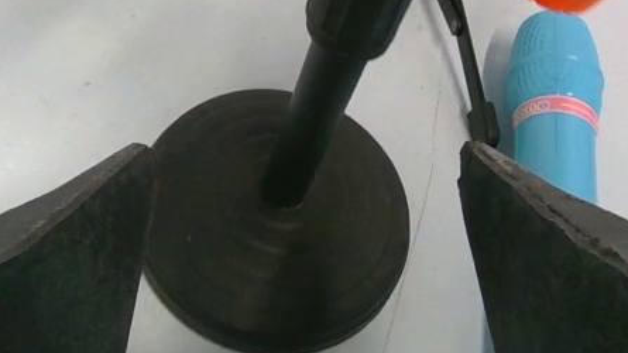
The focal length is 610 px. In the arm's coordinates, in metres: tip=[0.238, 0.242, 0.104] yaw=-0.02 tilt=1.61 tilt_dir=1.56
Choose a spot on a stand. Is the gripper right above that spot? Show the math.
Stand: at (347, 28)
Going straight down, the gripper lands at: (261, 299)
Gap right in the picture ≈ 0.006 m
Gap up in the picture ≈ 0.025 m
Picture right, in the arm's axes = (cos(yaw), sin(yaw)) = (cos(-0.02), sin(-0.02)) = (1.000, -0.020)
Picture up, in the arm's axes = (-sin(yaw), cos(yaw)) = (0.020, 1.000)
Move = gap right × picture right + gap up × picture up = 0.006 × (1.000, -0.020) + 0.025 × (0.020, 1.000) = (0.007, 0.025) m
Goal = tip + move = (0.238, 0.242) + (0.007, 0.025) = (0.245, 0.267) m
Distance to move = √(0.007² + 0.025²) = 0.026 m
Lined up (within 0.02 m)? 0.026 ≥ 0.02, so no
